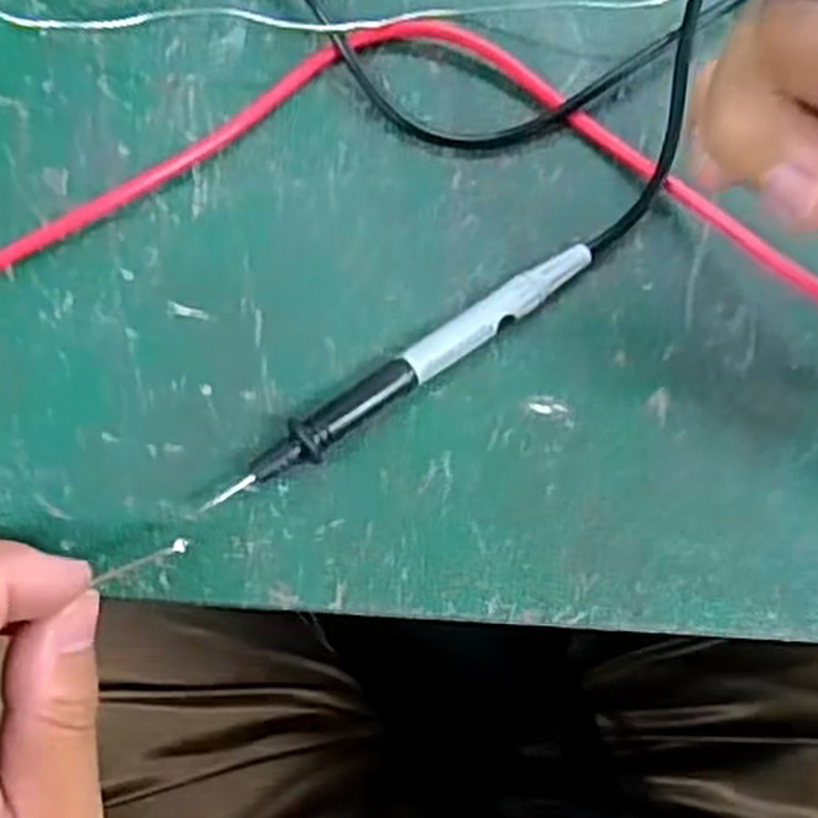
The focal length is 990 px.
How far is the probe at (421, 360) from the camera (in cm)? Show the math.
Opposite edges: (202, 511), (590, 248)
Real size: about 11.7 cm
Size in pixels = sqrt((590 - 202)^2 + (511 - 248)^2) = 469 px
Depth = focal length * real size / size in pixels = 990 * 11.7 / 469 = 24.7 cm
